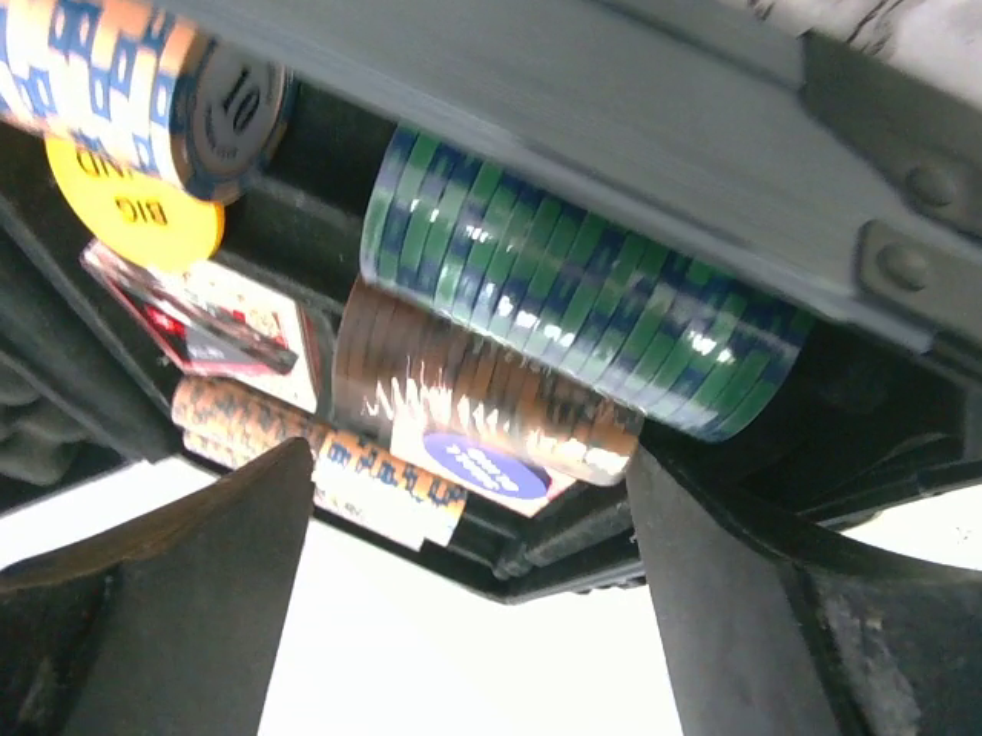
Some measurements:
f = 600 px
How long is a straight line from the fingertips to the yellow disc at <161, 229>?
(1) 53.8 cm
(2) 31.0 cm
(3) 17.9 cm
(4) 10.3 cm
4
